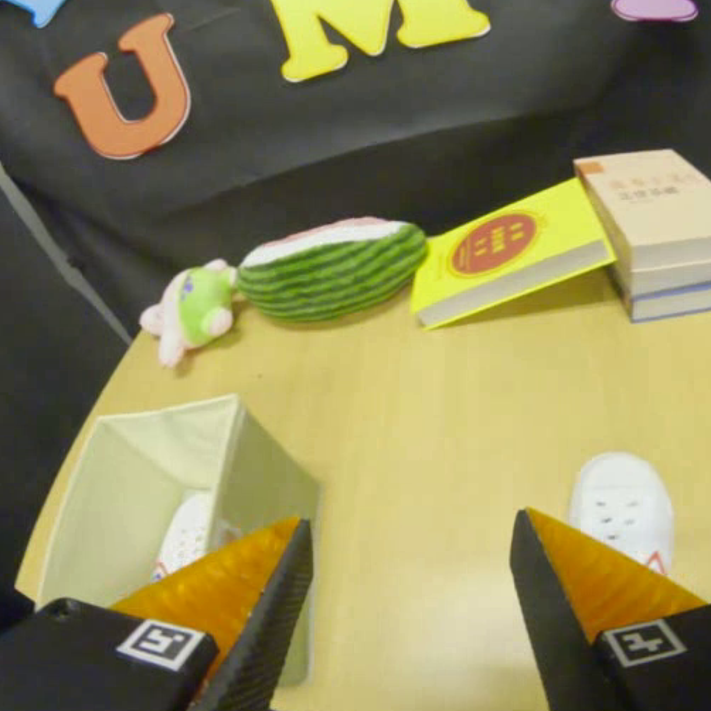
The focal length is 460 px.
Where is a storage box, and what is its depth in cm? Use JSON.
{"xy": [194, 446], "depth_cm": 38.7}
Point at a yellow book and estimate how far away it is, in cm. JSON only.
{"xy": [534, 241], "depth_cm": 54.3}
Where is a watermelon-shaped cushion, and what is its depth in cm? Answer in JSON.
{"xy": [339, 266], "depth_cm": 59.4}
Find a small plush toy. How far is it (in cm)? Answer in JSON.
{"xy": [189, 319], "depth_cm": 65.5}
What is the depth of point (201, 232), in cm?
83.8
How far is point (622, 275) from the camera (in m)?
0.501
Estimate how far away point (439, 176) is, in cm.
74.6
